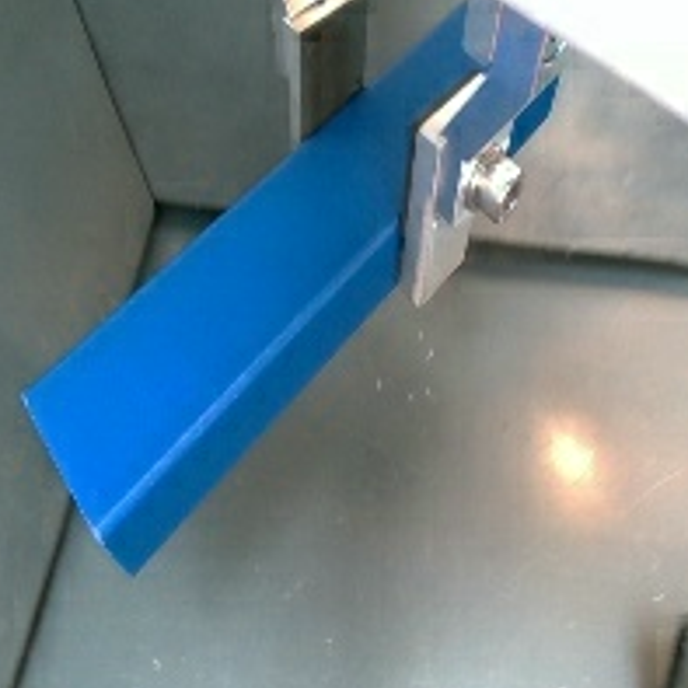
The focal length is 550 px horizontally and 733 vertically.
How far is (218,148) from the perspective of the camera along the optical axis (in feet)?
0.805

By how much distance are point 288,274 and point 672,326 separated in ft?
0.623

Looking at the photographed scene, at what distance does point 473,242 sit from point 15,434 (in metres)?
0.195

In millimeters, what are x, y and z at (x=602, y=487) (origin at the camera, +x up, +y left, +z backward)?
(-41, -99, -211)

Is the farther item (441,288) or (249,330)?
(441,288)

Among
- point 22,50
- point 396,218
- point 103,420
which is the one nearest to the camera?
point 103,420

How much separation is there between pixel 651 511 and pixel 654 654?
0.127ft

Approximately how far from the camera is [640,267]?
0.251 meters

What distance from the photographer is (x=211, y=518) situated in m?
0.206

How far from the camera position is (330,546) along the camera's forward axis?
202 millimetres

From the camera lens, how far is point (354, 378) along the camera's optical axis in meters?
0.229

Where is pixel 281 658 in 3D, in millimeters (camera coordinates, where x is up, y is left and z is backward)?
(-80, 21, -188)

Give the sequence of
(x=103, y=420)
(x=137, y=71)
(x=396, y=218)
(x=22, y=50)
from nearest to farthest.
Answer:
(x=103, y=420), (x=396, y=218), (x=22, y=50), (x=137, y=71)

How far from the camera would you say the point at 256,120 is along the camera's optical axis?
9.51 inches

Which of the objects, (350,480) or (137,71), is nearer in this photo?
(350,480)

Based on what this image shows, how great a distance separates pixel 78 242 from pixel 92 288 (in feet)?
0.049

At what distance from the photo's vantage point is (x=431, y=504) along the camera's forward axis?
208mm

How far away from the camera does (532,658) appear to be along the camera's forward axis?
0.188 metres

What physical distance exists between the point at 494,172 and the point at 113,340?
91 mm

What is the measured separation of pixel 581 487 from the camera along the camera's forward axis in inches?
8.30

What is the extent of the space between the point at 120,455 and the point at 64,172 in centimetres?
14.4

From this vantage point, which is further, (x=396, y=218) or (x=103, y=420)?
(x=396, y=218)

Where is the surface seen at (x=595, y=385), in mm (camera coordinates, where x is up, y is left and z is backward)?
(-13, -105, -228)
